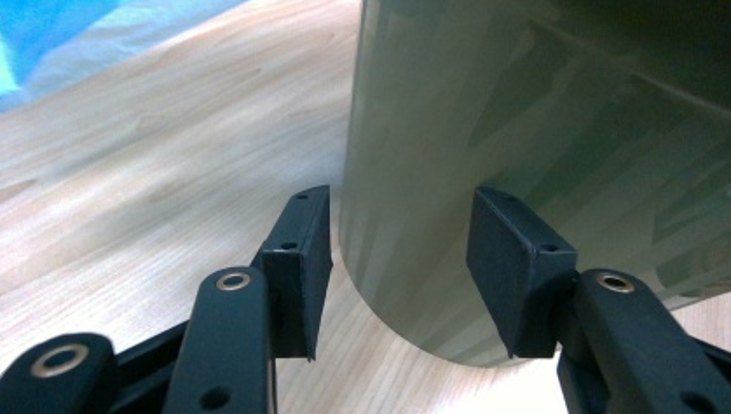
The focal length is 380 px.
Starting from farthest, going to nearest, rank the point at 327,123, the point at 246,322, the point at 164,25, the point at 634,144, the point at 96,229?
the point at 164,25 → the point at 327,123 → the point at 96,229 → the point at 634,144 → the point at 246,322

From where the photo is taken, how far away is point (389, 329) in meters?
0.20

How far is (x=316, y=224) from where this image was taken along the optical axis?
92 millimetres

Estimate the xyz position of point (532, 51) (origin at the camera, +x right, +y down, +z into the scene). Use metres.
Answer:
(0.039, -0.036, 0.087)

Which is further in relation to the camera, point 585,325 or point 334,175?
point 334,175

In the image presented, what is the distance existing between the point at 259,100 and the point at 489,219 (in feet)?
0.81

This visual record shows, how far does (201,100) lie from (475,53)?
0.24 m

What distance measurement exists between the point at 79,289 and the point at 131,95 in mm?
150

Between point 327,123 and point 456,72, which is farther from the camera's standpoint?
point 327,123

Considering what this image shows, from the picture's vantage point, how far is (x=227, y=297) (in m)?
0.07

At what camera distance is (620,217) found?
8.7 cm

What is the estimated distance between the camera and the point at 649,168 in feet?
0.30

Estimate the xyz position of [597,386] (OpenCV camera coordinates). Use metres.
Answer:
(0.040, 0.031, 0.065)

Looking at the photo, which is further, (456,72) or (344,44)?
(344,44)

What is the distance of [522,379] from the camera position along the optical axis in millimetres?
203

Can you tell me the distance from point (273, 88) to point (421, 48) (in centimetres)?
22.7

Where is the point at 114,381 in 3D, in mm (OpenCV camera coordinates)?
(-39, 27, 58)

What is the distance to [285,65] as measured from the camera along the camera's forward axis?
1.081ft

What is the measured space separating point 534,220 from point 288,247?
0.180ft

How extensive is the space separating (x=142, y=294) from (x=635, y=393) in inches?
8.08

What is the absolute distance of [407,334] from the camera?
7.87 inches

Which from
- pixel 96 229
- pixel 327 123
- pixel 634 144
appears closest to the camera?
pixel 634 144

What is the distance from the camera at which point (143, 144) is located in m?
0.25
